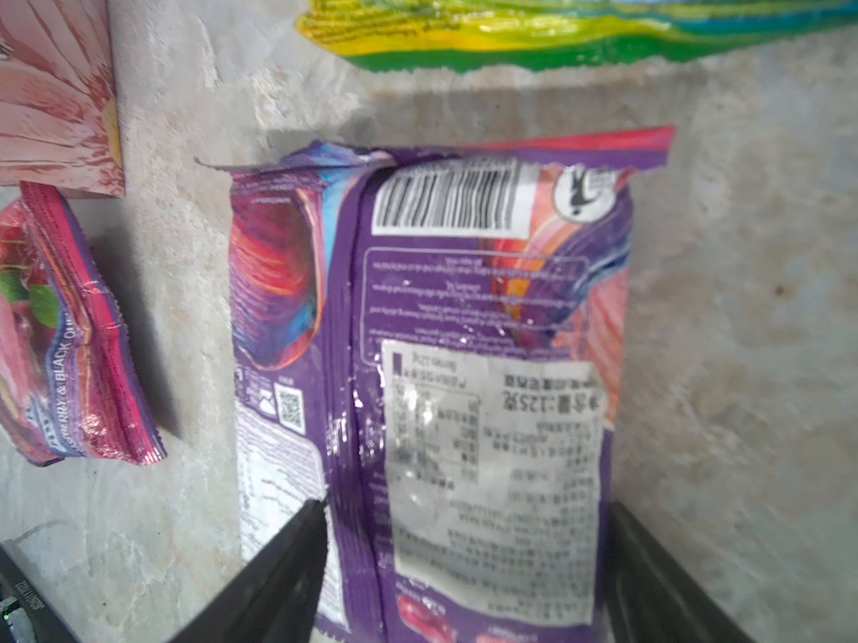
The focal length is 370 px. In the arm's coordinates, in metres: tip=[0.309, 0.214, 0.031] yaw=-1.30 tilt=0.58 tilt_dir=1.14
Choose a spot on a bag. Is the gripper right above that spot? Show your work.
Bag: pixel (430, 272)
Where the gripper would land: (487, 484)
Offset right in the image ≈ 0.002 m
Offset up in the image ≈ 0.059 m
Image right, in the arm's axes = (cos(yaw), sin(yaw)) = (cos(-1.30), sin(-1.30)) = (0.267, -0.964)
Image up, in the arm's axes = (-sin(yaw), cos(yaw)) = (0.964, 0.267)
Move = offset right × image right + offset up × image up = 0.002 × (0.267, -0.964) + 0.059 × (0.964, 0.267) = (0.057, 0.014) m
New position = tip + move = (0.309, 0.214) + (0.057, 0.014) = (0.366, 0.228) m
Length of the move = √(0.057² + 0.014²) = 0.059 m
Lined up (within 0.02 m)? 0.059 ≥ 0.02, so no
